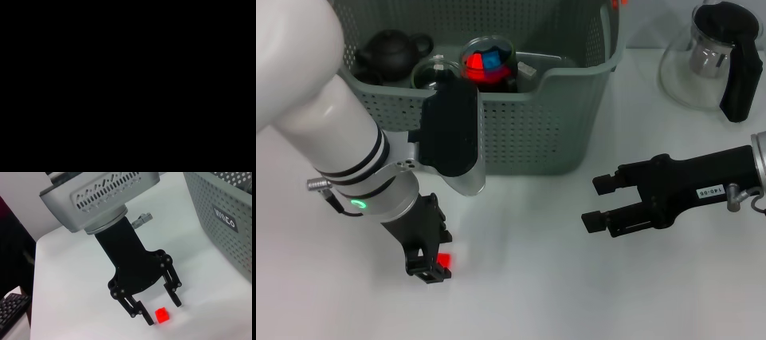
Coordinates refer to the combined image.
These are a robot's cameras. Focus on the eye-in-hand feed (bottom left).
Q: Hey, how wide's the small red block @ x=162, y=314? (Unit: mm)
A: about 18 millimetres
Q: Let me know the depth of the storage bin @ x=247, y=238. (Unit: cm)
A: about 29.4 centimetres
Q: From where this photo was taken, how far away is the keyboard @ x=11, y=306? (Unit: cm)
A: about 87.1 centimetres
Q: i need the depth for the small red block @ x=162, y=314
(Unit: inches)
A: about 14.6 inches
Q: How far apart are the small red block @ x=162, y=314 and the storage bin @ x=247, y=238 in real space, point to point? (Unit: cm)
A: about 15.7 centimetres
